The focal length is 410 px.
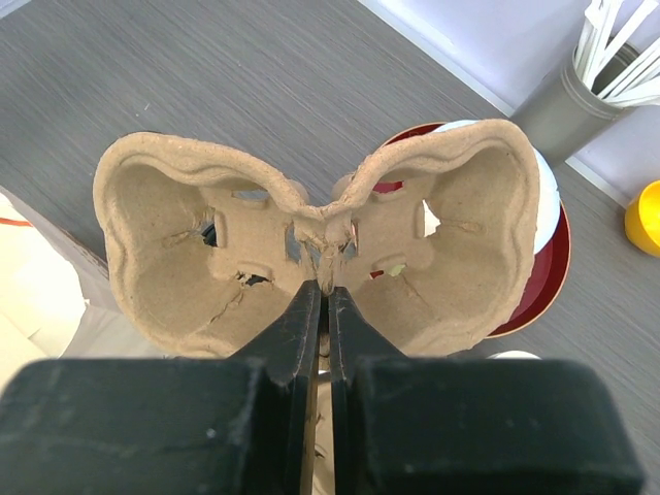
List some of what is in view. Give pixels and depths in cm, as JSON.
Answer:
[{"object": "pulp carrier", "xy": [165, 237], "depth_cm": 18.4}]

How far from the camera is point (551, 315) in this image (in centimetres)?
53.6

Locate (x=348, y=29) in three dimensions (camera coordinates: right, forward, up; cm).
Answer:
(2.6, 63.3, 34.3)

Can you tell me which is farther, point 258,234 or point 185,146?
point 258,234

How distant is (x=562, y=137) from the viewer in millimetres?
535

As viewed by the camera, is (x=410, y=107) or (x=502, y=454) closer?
(x=502, y=454)

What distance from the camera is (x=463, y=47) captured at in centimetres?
63.2

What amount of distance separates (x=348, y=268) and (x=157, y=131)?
1.550 ft

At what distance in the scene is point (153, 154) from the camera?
0.470 ft

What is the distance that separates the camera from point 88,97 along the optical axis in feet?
1.79

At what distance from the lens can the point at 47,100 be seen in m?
0.54

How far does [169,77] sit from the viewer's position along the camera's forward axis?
0.57 metres

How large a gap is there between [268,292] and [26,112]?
21.26 inches

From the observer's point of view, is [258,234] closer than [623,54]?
Yes

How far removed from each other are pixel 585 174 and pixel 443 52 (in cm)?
29.3

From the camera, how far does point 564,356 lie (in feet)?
1.71

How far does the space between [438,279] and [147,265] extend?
0.13 metres

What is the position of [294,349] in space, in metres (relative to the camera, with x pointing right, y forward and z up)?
(-0.008, 0.085, -0.021)
